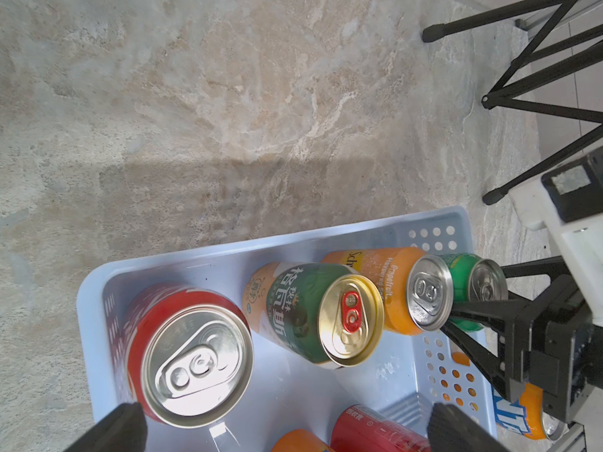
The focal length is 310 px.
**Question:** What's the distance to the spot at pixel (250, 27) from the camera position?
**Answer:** about 29.5cm

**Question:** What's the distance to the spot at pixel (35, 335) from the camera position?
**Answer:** about 19.4cm

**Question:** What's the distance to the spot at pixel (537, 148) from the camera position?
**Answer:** about 58.8cm

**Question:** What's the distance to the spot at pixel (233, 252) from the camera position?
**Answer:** about 19.1cm

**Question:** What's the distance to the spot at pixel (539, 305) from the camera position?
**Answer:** about 21.0cm

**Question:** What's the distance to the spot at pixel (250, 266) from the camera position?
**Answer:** about 27.5cm

